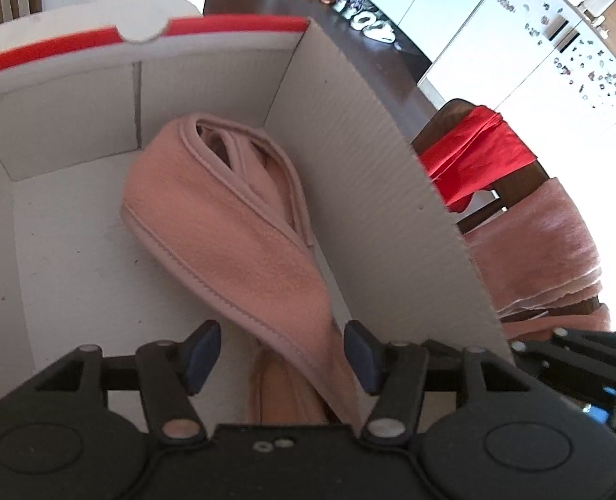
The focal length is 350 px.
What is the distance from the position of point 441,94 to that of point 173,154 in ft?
6.000

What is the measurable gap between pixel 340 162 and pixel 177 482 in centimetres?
17.5

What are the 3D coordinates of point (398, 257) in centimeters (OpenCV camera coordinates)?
(4.5, 0.4, 17.2)

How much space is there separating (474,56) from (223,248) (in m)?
1.747

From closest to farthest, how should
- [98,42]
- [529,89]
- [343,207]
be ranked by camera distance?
[98,42]
[343,207]
[529,89]

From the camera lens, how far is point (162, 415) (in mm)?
61

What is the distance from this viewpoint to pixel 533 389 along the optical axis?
68mm

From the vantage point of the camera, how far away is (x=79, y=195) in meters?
0.189

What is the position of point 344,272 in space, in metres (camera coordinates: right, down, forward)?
(0.023, 0.014, 0.216)

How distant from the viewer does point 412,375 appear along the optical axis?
0.273ft

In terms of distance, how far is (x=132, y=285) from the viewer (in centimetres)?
18.4

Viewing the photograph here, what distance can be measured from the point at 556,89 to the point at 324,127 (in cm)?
151.2

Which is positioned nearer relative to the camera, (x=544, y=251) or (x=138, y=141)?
(x=138, y=141)

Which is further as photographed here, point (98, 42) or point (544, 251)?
point (544, 251)

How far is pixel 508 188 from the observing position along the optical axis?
1.302ft

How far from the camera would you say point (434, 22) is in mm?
1446

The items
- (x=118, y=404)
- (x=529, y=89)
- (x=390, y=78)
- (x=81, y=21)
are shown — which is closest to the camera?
(x=118, y=404)

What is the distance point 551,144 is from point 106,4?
162.1 cm

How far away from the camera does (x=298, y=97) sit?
0.206 m

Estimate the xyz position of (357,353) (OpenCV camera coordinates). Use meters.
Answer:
(0.017, 0.036, 0.116)

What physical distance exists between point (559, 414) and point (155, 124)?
0.239 metres

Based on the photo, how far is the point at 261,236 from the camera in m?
0.166

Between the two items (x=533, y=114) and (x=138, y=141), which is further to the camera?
(x=533, y=114)
